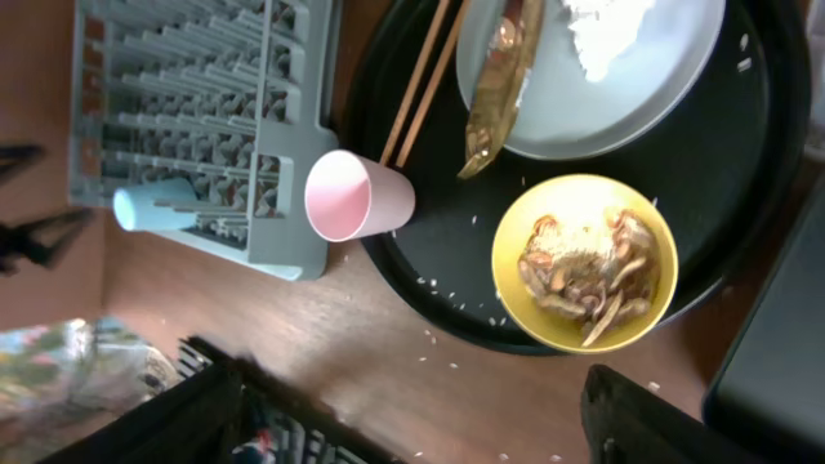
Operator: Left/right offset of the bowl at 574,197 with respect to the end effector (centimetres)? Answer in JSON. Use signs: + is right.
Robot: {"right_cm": 12.1}
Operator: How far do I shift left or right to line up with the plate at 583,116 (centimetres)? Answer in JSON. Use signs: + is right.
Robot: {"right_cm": 13.2}
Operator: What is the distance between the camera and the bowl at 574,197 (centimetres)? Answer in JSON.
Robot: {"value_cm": 31.0}
